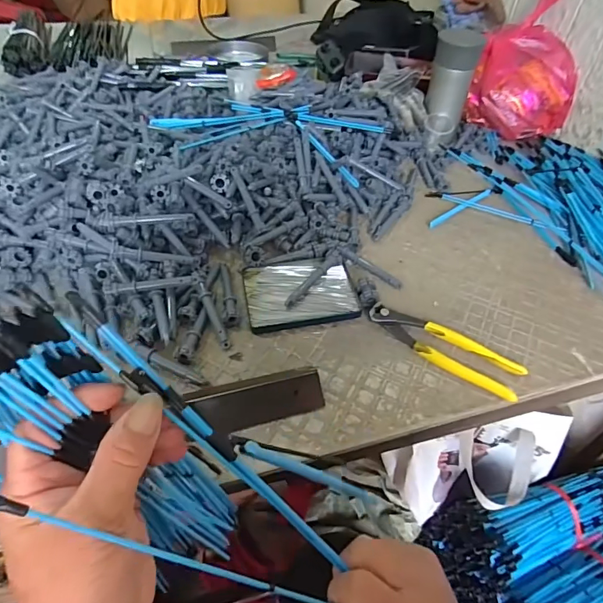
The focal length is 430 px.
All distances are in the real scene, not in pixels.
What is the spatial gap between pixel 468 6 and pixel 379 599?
98.7 cm

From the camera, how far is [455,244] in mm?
581

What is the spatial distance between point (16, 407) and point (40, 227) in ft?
1.28

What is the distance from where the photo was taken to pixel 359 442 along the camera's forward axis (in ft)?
1.31

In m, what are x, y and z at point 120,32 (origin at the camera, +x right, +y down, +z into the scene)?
(-0.443, -0.661, 1.046)

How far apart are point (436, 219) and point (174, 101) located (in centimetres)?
49.1

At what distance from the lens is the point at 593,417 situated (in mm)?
810

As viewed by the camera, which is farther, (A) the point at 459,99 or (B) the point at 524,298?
(A) the point at 459,99

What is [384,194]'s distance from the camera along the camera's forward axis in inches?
24.38

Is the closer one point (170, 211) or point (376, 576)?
point (376, 576)

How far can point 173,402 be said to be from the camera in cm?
23.8

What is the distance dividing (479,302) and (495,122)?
0.44 meters

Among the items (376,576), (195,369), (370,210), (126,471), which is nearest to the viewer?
(126,471)

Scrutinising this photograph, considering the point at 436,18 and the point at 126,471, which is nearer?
the point at 126,471

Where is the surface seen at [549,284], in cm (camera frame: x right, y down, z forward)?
(31.2, -2.2, 53.6)

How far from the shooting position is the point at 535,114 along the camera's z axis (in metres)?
0.72

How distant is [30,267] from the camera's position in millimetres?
517

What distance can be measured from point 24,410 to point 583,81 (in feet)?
2.88

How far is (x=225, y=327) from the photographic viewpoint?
47.0 cm

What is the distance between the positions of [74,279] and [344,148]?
0.41 meters

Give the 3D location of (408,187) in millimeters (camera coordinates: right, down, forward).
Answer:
(162, -173, 640)

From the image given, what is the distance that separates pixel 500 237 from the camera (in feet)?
1.93

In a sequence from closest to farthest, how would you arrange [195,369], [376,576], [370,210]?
[376,576], [195,369], [370,210]
